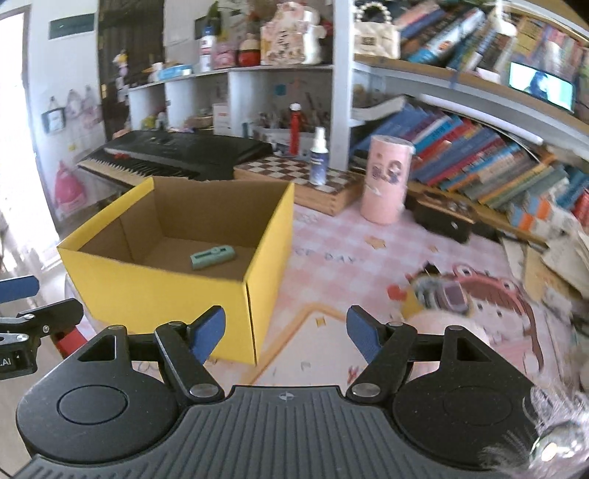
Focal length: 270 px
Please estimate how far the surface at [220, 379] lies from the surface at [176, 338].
19.4 centimeters

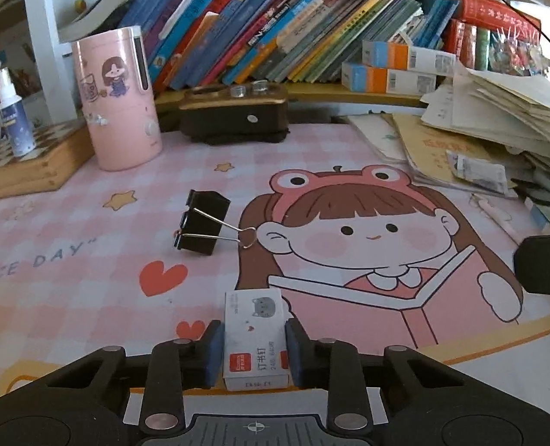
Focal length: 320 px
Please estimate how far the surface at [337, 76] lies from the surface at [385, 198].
28.9 centimeters

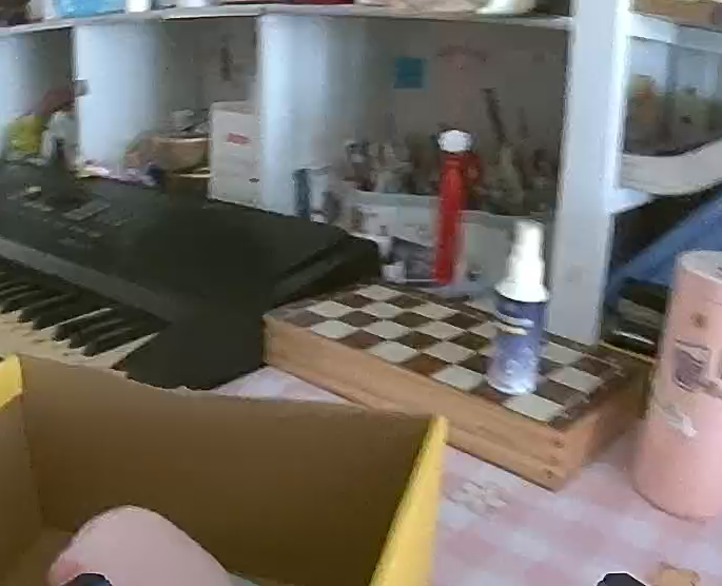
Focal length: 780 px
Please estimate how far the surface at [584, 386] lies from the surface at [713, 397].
11.8 centimeters

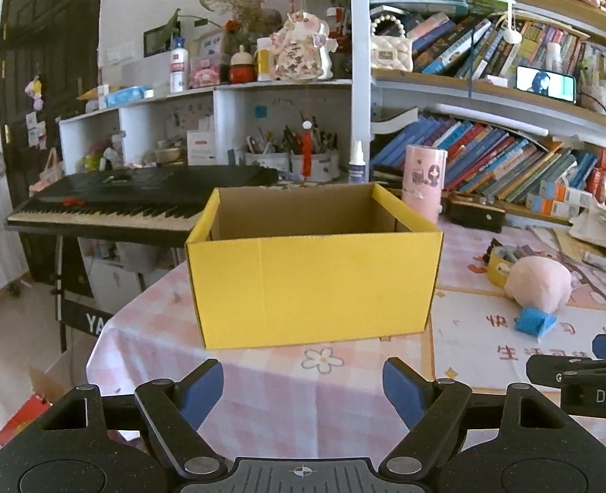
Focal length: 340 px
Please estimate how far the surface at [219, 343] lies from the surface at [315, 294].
10.6 centimeters

